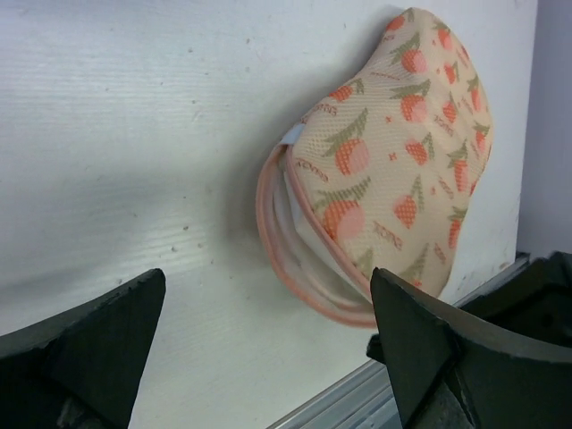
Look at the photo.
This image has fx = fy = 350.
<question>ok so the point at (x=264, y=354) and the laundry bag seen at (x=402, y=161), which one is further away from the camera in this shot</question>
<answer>The point at (x=264, y=354).</answer>
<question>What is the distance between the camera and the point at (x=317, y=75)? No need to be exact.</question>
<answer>277 mm.</answer>
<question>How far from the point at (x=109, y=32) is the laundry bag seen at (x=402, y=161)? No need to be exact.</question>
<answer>193 mm.</answer>
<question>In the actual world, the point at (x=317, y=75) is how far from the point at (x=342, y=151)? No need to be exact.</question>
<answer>95 mm.</answer>
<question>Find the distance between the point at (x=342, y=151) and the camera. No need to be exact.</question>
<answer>216 mm.</answer>
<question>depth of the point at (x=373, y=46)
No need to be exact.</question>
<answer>314 mm.</answer>
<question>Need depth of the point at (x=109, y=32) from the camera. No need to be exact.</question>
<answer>189 mm.</answer>
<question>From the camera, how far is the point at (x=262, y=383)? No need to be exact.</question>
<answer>287 mm.</answer>
